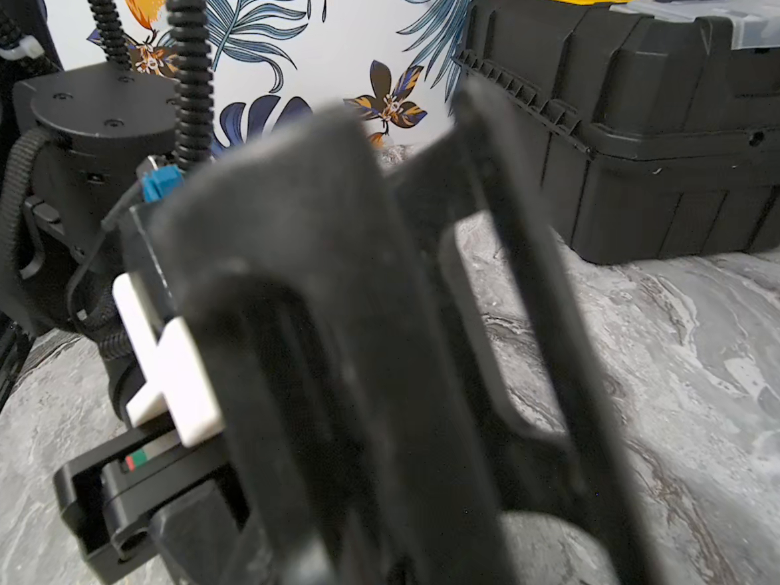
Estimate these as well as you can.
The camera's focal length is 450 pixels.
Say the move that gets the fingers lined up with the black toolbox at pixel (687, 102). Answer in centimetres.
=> 24.4 cm right, 3.8 cm up
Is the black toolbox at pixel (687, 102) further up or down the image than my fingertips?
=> up
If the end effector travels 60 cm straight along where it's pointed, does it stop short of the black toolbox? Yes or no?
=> no
